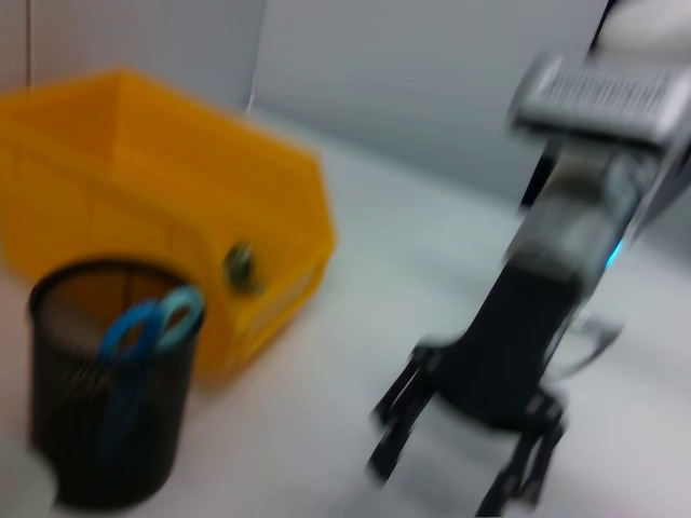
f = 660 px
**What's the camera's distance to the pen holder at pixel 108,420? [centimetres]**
Around 31 cm.

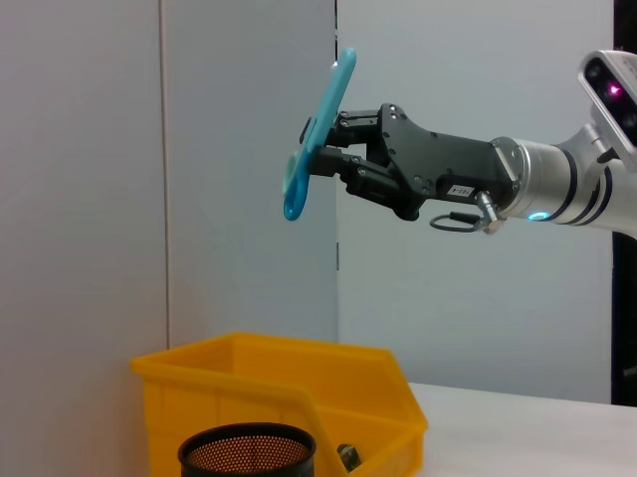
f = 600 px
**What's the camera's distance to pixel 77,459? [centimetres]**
Around 49 cm.

